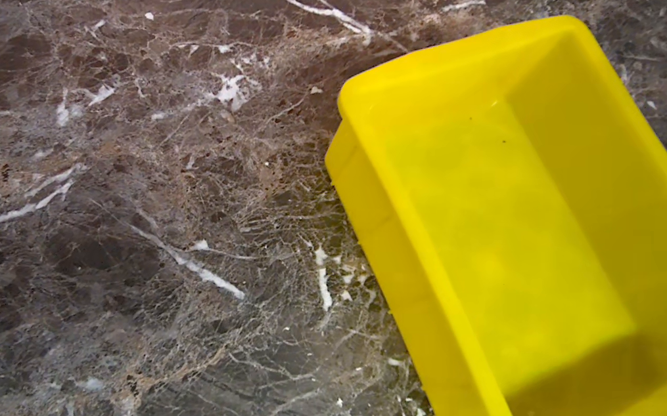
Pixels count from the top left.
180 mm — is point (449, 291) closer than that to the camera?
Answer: nope
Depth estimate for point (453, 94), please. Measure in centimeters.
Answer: about 31.7 cm
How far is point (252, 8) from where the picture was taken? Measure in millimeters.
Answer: about 346 mm
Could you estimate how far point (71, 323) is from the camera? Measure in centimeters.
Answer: about 23.6 cm
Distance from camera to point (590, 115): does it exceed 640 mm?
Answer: nope
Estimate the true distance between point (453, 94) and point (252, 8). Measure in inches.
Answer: about 6.4 in
